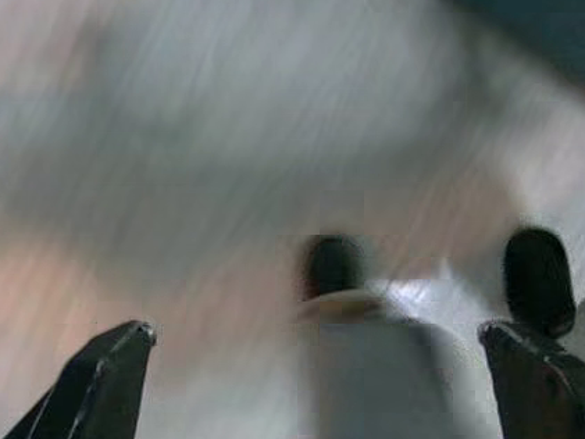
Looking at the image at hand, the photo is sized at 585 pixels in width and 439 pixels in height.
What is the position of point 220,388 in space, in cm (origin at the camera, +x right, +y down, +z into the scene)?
(-8.1, 19.0, 62.7)

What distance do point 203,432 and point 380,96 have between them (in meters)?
0.43

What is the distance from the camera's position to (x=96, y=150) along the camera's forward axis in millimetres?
639

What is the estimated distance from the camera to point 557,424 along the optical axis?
0.08m

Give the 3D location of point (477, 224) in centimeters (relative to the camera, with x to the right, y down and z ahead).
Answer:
(20.8, 0.6, 64.0)

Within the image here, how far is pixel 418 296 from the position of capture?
63.8cm

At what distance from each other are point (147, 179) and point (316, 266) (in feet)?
0.70

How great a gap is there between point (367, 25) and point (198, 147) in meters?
0.23

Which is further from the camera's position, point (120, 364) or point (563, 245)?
point (563, 245)

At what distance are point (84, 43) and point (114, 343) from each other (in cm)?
62.2

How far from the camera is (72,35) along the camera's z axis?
641 millimetres

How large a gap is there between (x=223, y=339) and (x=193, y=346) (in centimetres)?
3.6

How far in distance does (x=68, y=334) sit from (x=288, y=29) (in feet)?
1.39

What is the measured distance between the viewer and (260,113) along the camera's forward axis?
63.5 cm

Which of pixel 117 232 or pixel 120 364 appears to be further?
pixel 117 232

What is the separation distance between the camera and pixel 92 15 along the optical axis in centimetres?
64.0

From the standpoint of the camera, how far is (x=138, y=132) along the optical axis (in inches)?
25.12

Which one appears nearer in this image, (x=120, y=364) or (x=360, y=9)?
(x=120, y=364)

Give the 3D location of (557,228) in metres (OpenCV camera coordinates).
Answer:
(0.299, 0.010, 0.641)

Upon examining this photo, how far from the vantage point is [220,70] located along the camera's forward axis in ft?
2.08

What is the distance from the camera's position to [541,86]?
2.067 feet
